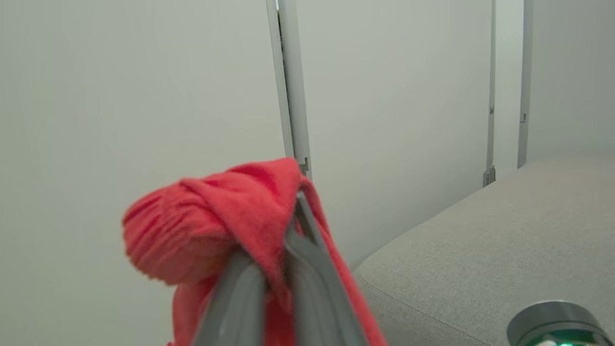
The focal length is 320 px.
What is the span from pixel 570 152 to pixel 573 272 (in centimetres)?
84.4

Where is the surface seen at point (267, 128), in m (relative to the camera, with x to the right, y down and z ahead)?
(-0.087, -0.099, 0.708)

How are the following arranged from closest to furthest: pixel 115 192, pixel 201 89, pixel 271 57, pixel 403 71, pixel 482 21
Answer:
pixel 115 192
pixel 201 89
pixel 271 57
pixel 403 71
pixel 482 21

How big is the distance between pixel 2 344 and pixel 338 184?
2.440ft

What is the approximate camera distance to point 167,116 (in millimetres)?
562

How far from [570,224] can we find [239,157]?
25.48 inches

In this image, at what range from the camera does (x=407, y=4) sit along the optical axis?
94.5 centimetres

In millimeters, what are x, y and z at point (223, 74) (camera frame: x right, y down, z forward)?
(-163, -194, 620)

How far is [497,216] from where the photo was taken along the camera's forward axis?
0.689 metres

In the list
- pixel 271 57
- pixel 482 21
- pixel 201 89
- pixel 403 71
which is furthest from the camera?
pixel 482 21

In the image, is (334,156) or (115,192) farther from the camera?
(334,156)

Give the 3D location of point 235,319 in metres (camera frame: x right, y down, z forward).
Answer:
(-0.014, 0.029, 0.061)

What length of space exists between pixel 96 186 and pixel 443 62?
1087 mm

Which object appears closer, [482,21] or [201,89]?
[201,89]

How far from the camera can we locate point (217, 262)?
81 mm

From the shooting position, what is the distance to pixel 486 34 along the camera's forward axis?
4.212 ft

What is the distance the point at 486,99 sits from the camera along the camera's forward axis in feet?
4.503

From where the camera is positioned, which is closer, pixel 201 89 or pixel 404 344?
pixel 404 344

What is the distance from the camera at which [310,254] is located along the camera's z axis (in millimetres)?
75

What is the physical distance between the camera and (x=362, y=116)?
0.899m

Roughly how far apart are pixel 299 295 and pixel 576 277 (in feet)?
1.882

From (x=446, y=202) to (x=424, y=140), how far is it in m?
0.323

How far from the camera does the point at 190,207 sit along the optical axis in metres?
0.080
